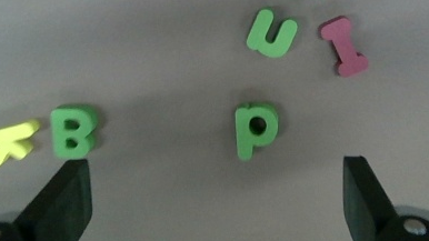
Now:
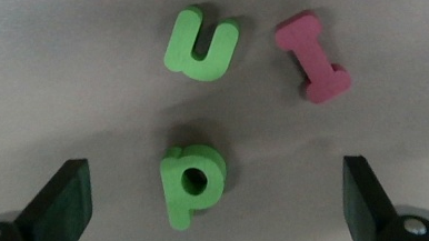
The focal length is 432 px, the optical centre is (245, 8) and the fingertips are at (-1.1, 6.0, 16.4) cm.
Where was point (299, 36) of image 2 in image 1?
[336, 31]
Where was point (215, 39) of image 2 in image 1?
[281, 30]
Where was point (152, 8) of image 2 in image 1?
[240, 7]
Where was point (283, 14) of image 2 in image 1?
[327, 17]
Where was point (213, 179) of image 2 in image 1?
[271, 125]
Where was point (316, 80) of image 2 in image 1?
[345, 61]
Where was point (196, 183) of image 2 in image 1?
[257, 129]
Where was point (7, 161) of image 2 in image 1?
[126, 106]
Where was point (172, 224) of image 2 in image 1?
[240, 156]
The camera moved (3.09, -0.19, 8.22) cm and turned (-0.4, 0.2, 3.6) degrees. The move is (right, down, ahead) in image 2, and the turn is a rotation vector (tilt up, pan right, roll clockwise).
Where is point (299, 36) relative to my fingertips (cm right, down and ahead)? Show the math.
Match in image 1: (336, 31)
Lens distortion: small
With the camera's turn undone = (336, 31) rotated by (0.4, -0.2, -3.6) degrees = (336, 22)
Disparity in x = 336 − 299 = 37 px
Pixels from centre = 336 − 245 = 91 px
Depth = (focal length × move right − pixels from centre × move ahead) / disparity = (432 × 3.09 − 91 × 8.22) / 37 = (1334.88 − 748.02) / 37 = 586.86 / 37 = 15.9 cm
Right of the camera = (x − centre x) × depth / focal length = (299 − 245) × 15.9 / 432 = 2.0 cm
Down from the camera = (y − centre y) × depth / focal length = (36 − 8) × 15.9 / 432 = 1.0 cm
From the fingertips = (right, down, depth) − fingertips = (2.0, 1.0, 15.9) − (-1.1, 6.0, 16.4) = (3.1, -5.0, -0.5) cm
Would the fingertips close on that exact spot? no
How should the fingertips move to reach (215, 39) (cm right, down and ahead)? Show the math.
Match in image 1: (281, 30)
Lens distortion: small
With the camera's turn undone = (281, 30) rotated by (0.4, -0.2, -3.6) degrees = (281, 25)
Disparity in x = 281 − 215 = 66 px
Pixels from centre = 281 − 245 = 36 px
Depth = (focal length × move right − pixels from centre × move ahead) / disparity = (432 × 3.09 − 36 × 8.22) / 66 = (1334.88 − 295.92) / 66 = 1038.96 / 66 = 15.7 cm
Right of the camera = (x − centre x) × depth / focal length = (215 − 245) × 15.7 / 432 = -1.1 cm
Down from the camera = (y − centre y) × depth / focal length = (39 − 8) × 15.7 / 432 = 1.1 cm
From the fingertips = (right, down, depth) − fingertips = (-1.1, 1.1, 15.7) − (-1.1, 6.0, 16.4) = (0.0, -4.9, -0.7) cm
Would the fingertips close on that exact spot? no
